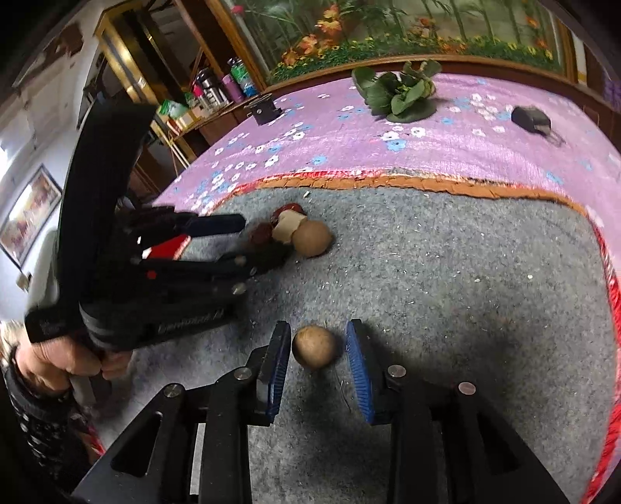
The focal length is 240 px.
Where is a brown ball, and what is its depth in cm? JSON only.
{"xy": [313, 345], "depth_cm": 10.8}
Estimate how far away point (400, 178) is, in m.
0.176
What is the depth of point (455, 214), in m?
0.142
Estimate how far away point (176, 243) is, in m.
0.250
